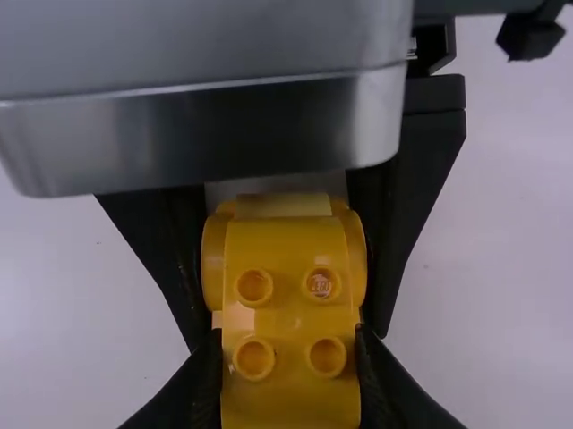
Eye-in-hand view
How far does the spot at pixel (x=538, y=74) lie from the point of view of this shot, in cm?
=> 17.6
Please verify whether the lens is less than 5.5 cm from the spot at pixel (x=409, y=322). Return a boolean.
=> False
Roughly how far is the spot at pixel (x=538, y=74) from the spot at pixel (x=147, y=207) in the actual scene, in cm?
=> 19.8
